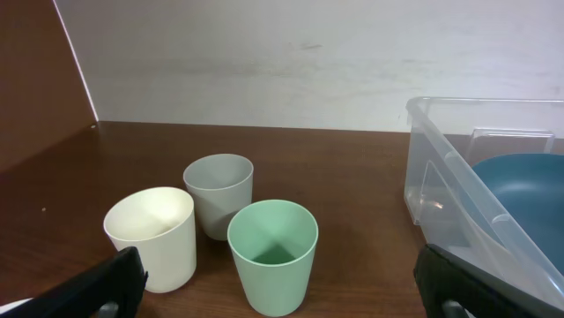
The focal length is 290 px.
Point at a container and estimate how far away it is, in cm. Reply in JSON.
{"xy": [467, 131], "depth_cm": 37.1}
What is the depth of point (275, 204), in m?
0.274
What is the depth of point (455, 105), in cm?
36.0
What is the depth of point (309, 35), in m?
0.549
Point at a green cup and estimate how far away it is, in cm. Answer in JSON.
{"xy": [273, 232], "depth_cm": 28.8}
